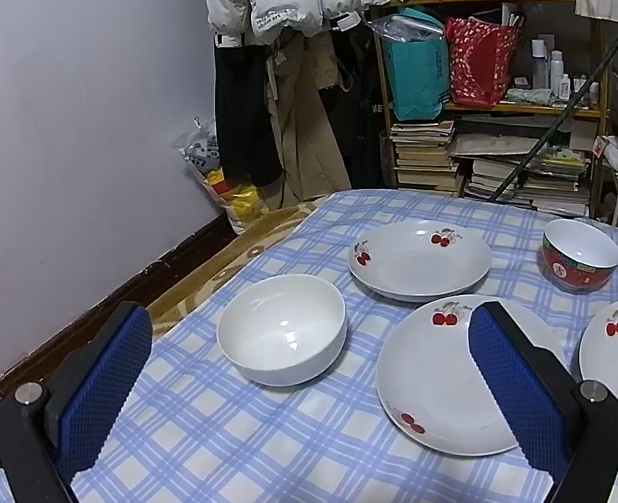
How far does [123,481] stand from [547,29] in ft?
4.802

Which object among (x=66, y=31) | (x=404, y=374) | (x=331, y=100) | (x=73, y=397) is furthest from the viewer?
(x=331, y=100)

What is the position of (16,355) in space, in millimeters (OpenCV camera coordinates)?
(-870, 349, 959)

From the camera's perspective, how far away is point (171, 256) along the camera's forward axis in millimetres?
1365

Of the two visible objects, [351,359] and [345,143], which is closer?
[351,359]

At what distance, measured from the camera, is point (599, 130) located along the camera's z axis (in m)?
0.884

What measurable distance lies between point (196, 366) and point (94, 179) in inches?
34.60

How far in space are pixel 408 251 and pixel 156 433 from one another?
0.404 meters

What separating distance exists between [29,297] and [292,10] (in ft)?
3.476

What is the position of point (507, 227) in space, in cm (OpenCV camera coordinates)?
(29.7, -2.9, 55.7)

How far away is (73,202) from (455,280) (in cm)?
104.8

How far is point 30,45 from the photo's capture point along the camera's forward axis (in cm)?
80.3

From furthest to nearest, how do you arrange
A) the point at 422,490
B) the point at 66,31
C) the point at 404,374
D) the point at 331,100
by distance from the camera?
the point at 331,100
the point at 66,31
the point at 404,374
the point at 422,490

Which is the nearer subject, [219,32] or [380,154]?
[219,32]

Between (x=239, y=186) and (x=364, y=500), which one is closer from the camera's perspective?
(x=364, y=500)

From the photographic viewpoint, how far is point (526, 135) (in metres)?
1.067

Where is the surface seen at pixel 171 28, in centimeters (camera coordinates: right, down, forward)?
(-46.1, -71.6, 113.2)

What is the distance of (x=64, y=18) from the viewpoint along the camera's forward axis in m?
0.851

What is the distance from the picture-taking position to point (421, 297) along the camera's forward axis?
0.440 meters

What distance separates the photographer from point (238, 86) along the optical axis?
3.630 feet

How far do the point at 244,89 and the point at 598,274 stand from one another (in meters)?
1.030

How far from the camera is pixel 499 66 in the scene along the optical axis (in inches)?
37.58

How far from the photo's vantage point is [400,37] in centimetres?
97.7
